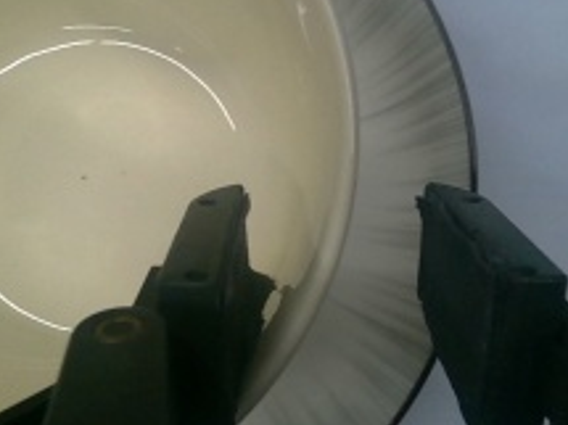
Q: Locate the bowl with one point.
A: column 30, row 117
Q: Does the camera see point column 99, row 154 at a greater distance than point column 101, row 365? Write 1 for yes and 0 for no.
A: 1
Q: How far would I have to move to get from the plate located at column 400, row 143 to point column 529, row 64 in a straight line? I need it in centimeters. No need to be exact. Just the number.
A: 5
Q: Distance of point column 217, row 323 from camera < 16 cm? Write 1 for yes and 0 for no.
A: 1
